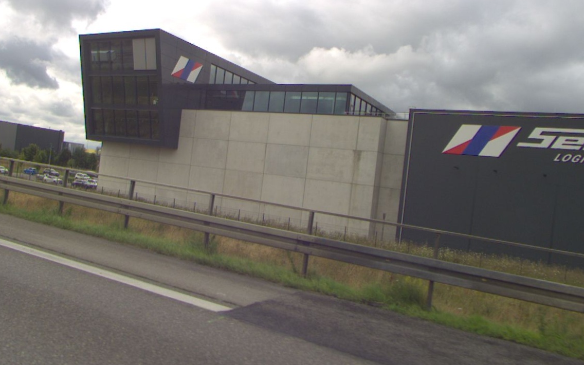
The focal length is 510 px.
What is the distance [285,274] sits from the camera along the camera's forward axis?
27.2 feet

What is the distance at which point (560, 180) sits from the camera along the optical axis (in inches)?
2158

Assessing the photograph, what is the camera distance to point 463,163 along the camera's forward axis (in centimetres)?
5864

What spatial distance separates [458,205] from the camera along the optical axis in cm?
5865

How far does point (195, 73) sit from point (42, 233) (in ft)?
235

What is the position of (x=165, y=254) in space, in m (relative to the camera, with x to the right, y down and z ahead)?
(-2.28, 1.26, 8.97)

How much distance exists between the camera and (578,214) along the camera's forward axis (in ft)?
177

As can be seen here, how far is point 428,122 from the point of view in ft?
198

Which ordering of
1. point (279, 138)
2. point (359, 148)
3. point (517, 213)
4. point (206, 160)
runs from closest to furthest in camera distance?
point (517, 213) < point (359, 148) < point (279, 138) < point (206, 160)

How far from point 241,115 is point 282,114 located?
21.4ft

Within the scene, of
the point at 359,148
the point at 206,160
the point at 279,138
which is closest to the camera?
the point at 359,148

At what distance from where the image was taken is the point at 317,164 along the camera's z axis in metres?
65.8

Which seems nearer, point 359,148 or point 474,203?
point 474,203

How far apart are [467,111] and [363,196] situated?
47.8 ft

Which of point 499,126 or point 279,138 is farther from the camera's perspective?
point 279,138

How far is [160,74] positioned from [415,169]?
1454 inches

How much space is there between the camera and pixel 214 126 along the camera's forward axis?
73.1 meters

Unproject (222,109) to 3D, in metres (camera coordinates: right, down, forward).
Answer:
(-10.08, -10.15, 72.49)

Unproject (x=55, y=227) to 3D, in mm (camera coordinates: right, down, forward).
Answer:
(-4834, 905, 9878)

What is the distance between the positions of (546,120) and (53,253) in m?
56.9

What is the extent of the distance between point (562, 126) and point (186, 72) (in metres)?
48.7

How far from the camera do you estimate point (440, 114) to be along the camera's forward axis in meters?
60.0

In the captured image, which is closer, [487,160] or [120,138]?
[487,160]
